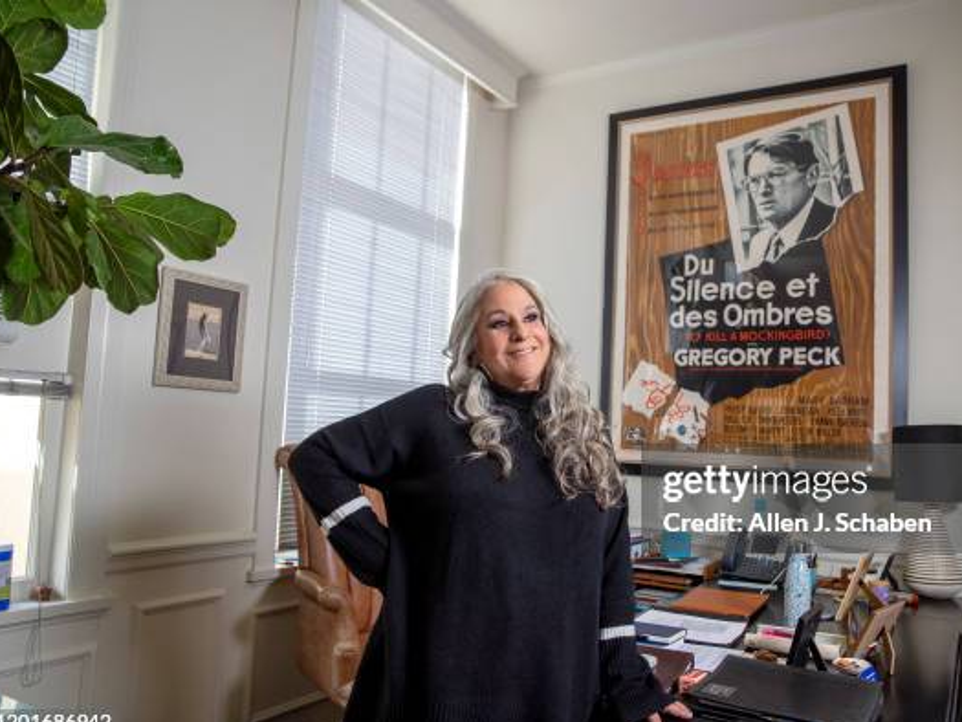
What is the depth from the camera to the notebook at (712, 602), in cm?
210.4
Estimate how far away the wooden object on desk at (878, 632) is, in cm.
157.4
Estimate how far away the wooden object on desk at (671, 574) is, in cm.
260.4
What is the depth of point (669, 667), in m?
1.516
